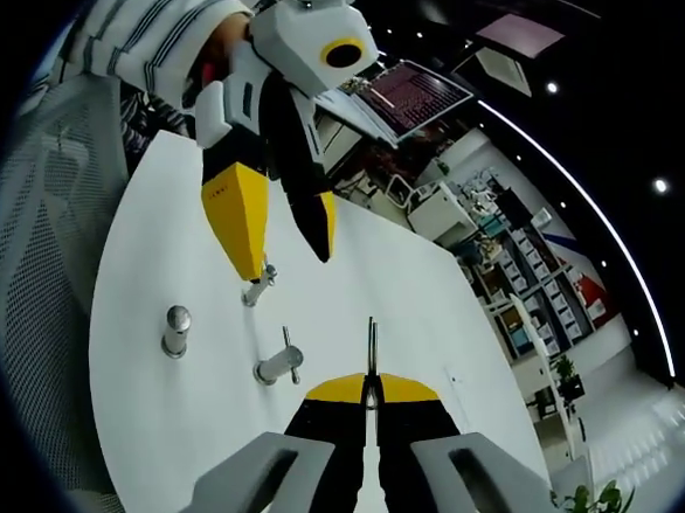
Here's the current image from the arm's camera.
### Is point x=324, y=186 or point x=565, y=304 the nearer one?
point x=324, y=186

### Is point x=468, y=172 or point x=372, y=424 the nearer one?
point x=372, y=424

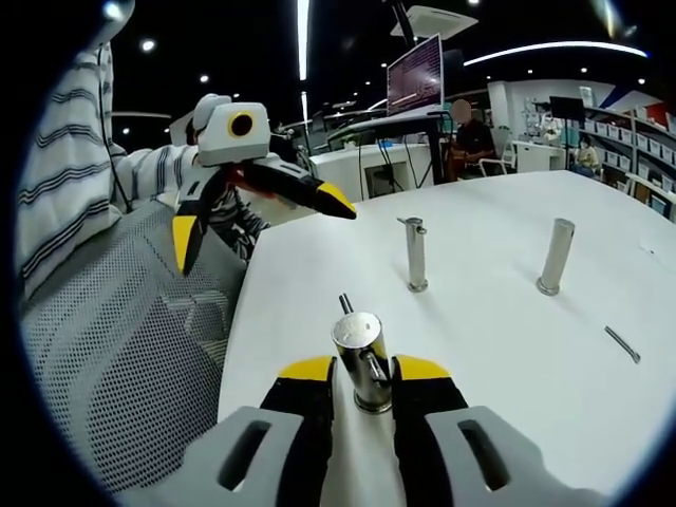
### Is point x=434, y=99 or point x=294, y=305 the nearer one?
point x=294, y=305

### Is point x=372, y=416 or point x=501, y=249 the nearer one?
point x=372, y=416

